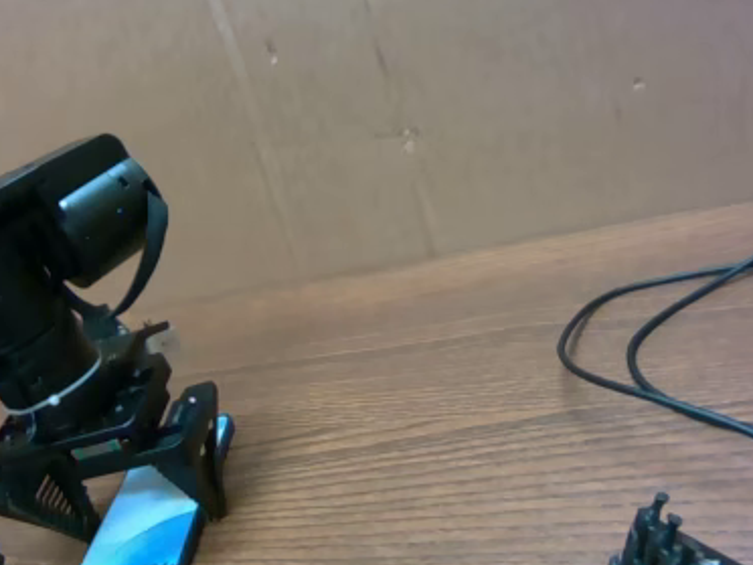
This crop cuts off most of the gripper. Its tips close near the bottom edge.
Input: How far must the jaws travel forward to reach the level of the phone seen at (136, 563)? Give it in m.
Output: 0.213
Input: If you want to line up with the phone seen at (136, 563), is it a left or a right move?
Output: left
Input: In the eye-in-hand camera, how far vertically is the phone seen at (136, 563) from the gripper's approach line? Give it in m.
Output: 0.222 down
